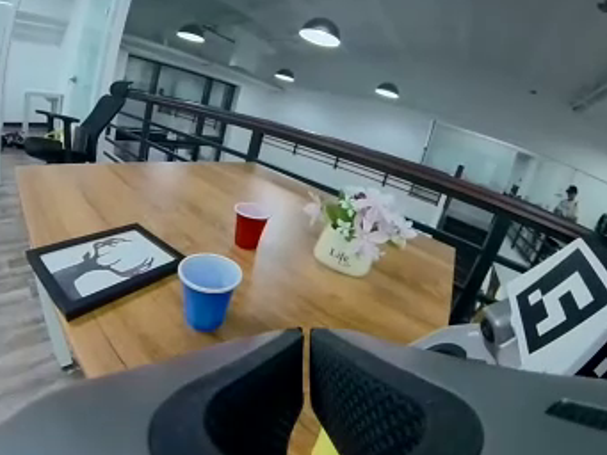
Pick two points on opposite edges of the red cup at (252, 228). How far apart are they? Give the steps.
Physical span ~ 9.5 cm
Edge pixels: (252, 203), (252, 249)
Span in pixels = 249 - 203 = 46 px
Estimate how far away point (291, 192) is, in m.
1.025
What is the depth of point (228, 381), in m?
0.063
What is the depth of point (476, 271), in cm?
98.2
